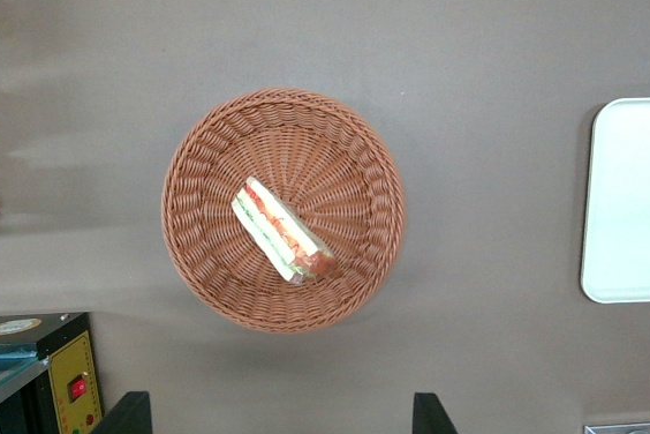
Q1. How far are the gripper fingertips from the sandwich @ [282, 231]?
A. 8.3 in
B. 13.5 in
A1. B

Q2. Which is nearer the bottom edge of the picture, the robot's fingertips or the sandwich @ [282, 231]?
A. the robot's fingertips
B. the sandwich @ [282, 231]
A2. A

